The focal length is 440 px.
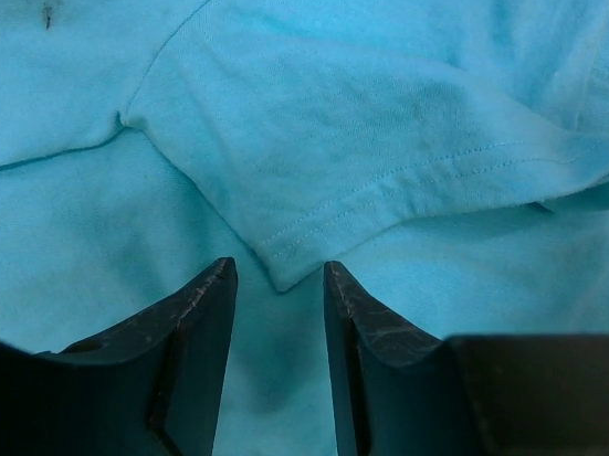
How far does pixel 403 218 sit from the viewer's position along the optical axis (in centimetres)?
15.6

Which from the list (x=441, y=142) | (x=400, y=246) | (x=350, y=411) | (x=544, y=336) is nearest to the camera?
(x=544, y=336)

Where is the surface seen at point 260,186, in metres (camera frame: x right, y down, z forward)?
(-0.015, -0.015, 0.150)

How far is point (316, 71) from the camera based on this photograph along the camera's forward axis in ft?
0.470

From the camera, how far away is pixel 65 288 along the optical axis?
14.5cm

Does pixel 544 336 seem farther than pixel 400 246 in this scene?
No

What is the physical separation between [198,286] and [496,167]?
0.097m

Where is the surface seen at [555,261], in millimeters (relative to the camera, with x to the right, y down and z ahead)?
(101, 13, 176)

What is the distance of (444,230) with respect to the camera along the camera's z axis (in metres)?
0.166

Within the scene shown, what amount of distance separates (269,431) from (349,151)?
0.107 m

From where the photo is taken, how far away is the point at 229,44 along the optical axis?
0.145m

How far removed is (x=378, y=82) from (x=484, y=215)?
68 millimetres

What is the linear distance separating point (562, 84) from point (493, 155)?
6.2cm

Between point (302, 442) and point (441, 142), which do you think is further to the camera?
point (302, 442)

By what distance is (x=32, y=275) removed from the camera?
0.142m

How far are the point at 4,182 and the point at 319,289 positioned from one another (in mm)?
112

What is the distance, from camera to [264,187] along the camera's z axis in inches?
5.93

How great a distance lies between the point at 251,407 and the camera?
16.0 centimetres

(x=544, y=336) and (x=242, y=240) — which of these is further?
(x=242, y=240)

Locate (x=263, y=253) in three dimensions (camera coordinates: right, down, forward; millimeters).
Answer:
(-14, 9, 154)

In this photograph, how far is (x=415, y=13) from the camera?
0.157 m

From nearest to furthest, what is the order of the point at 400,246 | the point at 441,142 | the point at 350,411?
1. the point at 350,411
2. the point at 441,142
3. the point at 400,246

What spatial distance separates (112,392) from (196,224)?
4.00 inches
